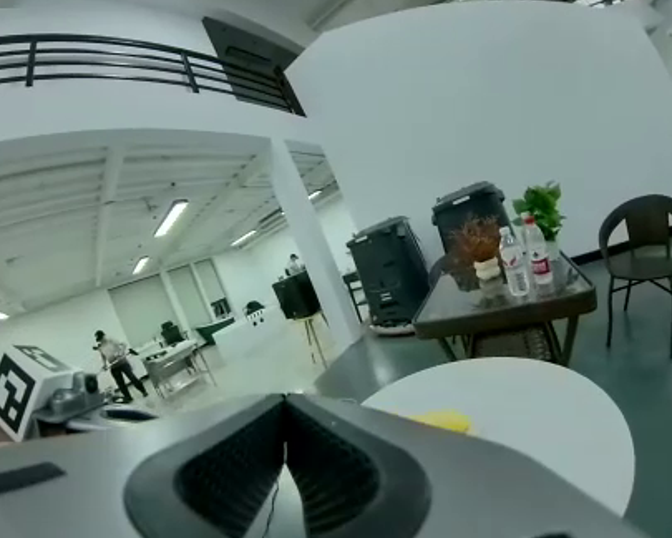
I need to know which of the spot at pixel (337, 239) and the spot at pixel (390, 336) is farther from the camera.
the spot at pixel (337, 239)
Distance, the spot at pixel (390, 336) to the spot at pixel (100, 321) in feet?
18.1 feet
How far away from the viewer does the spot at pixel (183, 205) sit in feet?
8.5 feet
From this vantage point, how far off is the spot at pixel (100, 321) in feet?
12.2 feet
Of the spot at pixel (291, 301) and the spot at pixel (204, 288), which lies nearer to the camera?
the spot at pixel (291, 301)
